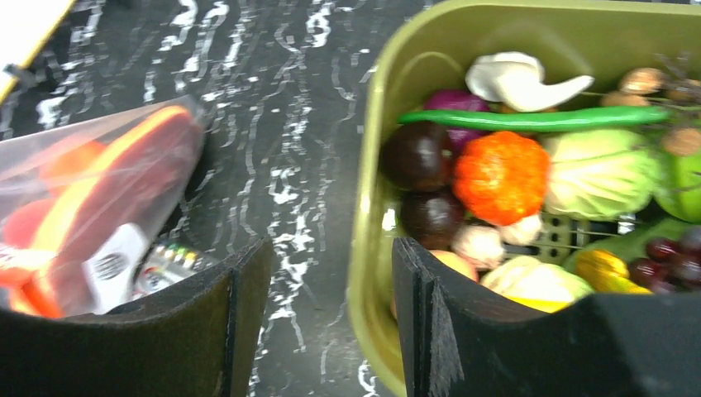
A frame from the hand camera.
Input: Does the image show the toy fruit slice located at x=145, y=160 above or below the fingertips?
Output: above
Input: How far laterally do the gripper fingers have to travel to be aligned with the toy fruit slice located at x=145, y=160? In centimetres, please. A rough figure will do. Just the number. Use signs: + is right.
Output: -18
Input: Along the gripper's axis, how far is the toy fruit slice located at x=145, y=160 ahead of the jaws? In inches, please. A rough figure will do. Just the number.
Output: 7
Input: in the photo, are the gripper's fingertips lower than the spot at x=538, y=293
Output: no
